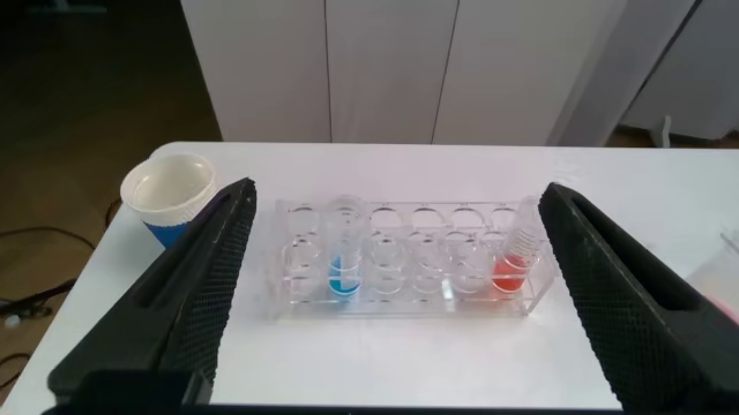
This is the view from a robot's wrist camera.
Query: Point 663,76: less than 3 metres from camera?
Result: Yes
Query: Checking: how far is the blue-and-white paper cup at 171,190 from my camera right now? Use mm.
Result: Approximately 344 millimetres.
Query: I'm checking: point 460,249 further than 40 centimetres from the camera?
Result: No
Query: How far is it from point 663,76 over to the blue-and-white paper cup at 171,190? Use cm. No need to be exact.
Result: Straight line: 185 centimetres.
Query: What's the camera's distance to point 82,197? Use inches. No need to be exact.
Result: Depth: 57 inches.
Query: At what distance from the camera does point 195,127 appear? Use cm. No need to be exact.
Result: 177 centimetres, roughly.
